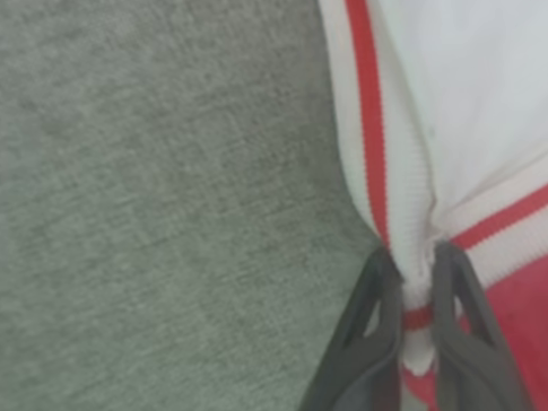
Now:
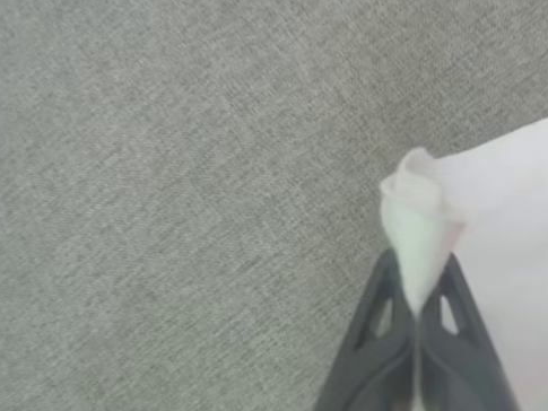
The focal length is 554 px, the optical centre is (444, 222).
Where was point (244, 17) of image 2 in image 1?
out of view
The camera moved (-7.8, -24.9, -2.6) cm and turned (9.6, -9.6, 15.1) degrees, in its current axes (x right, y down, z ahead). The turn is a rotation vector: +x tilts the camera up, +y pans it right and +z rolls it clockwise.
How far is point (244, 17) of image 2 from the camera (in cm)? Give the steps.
Match in image 1: out of view, so can't triangulate
Depth ≈ 16.3 cm
